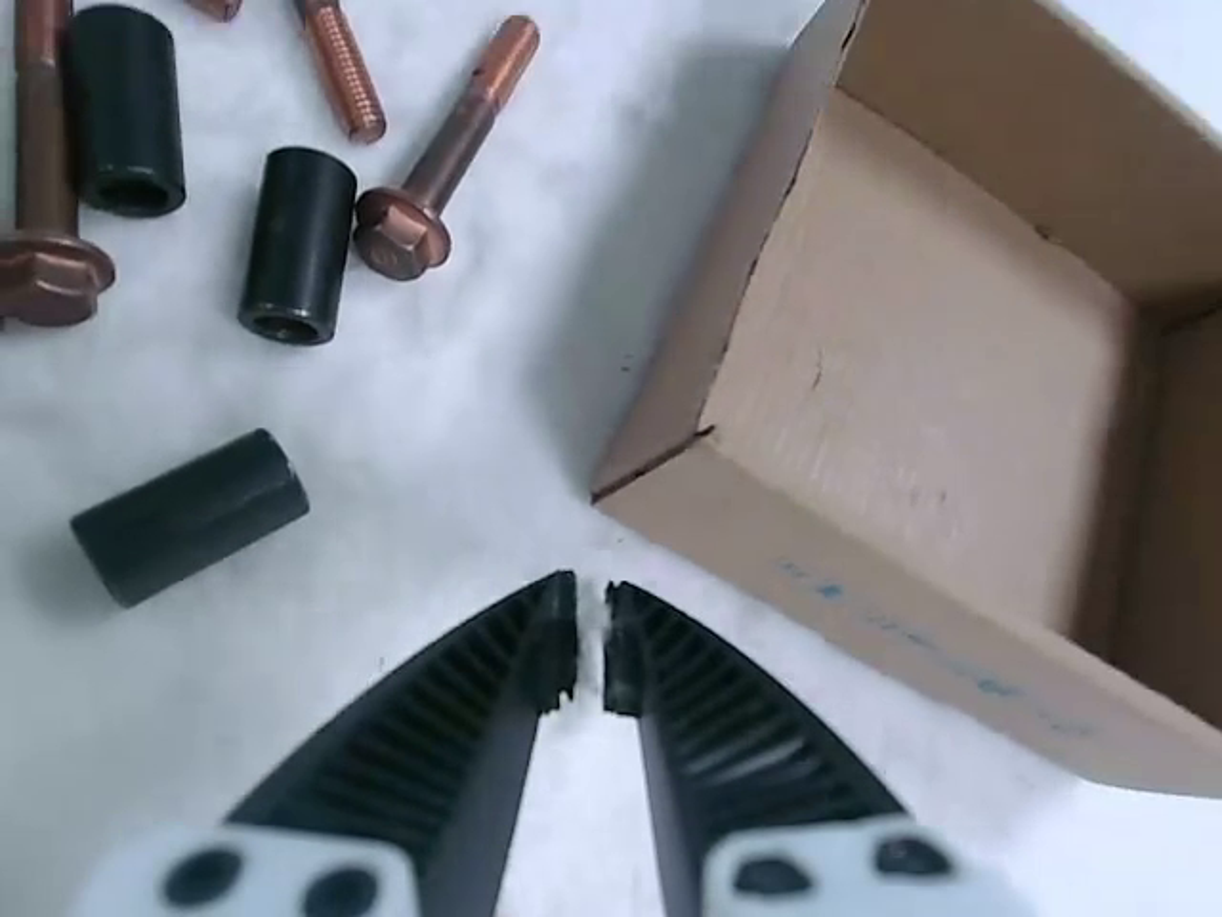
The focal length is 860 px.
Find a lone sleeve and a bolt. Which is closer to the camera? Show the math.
Lone sleeve: at (193, 518), depth ≈ 14.3 cm
Bolt: at (449, 144), depth ≈ 18.1 cm
Compare the depths: 14.3 < 18.1
Answer: lone sleeve
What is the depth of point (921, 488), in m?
0.22
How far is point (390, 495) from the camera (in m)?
0.17
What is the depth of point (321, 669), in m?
0.16
